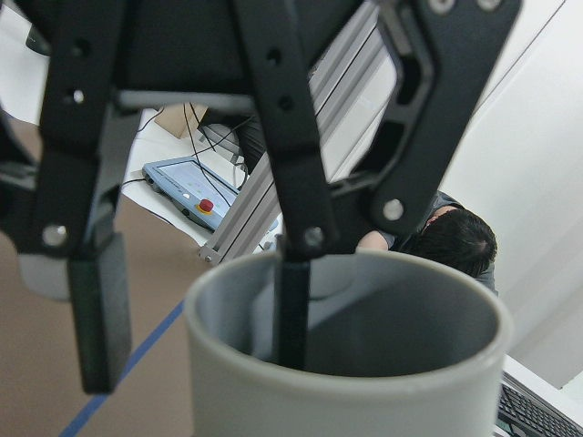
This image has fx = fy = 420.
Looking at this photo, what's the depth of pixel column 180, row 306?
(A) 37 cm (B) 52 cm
(B) 52 cm
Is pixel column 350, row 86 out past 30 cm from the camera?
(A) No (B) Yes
(B) Yes
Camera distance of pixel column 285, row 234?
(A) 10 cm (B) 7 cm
(A) 10 cm
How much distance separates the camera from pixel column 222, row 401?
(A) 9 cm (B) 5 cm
(A) 9 cm
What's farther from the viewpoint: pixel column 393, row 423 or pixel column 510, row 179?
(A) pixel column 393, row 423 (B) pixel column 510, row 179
(B) pixel column 510, row 179
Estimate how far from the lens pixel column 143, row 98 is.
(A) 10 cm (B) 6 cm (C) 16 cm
(A) 10 cm
